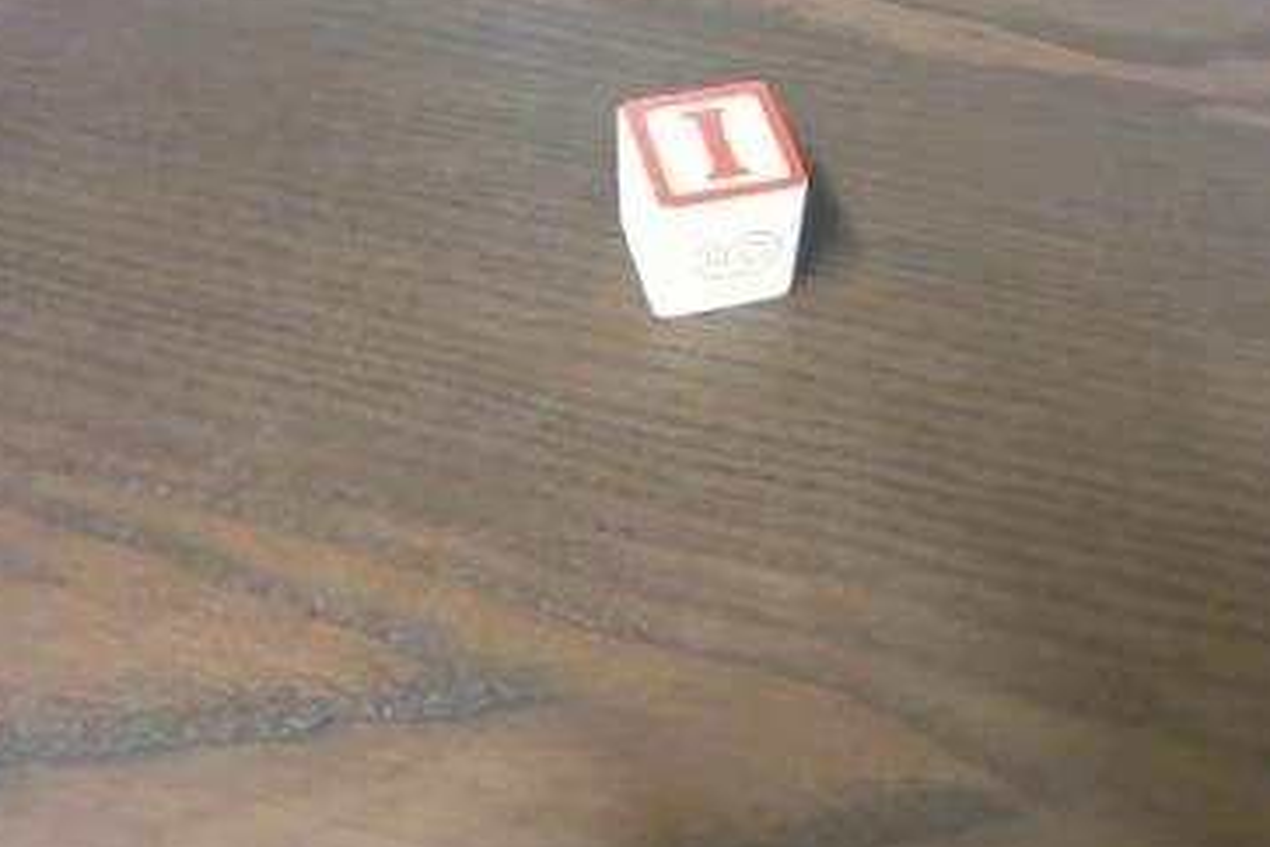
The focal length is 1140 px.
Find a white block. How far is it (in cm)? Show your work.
Position in the image: (708, 152)
Edge pixels: (696, 93), (731, 303)
Size in the image = √((731 - 696)² + (303 - 93)²) = 213 px
Real size ≈ 4.0 cm
Distance from the camera = focal length · real size / size in the image = 1140 · 4.0 / 213 = 21.4 cm
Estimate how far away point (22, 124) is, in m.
0.242
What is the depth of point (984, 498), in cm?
21.8
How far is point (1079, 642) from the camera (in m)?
0.206
